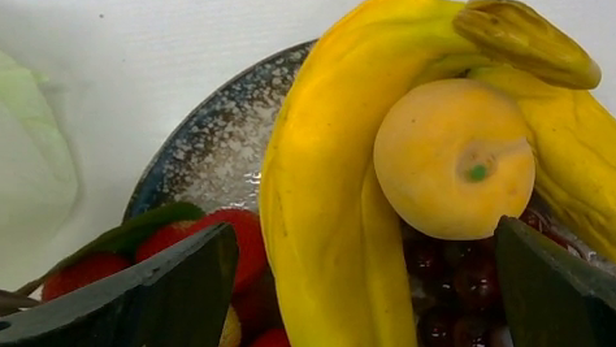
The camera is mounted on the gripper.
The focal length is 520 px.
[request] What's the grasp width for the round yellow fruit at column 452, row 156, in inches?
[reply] 2.3 in
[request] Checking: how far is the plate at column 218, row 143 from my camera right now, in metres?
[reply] 0.258 m
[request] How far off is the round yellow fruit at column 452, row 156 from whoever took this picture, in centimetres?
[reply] 18.0 cm
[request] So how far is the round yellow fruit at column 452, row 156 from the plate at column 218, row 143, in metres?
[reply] 0.132 m
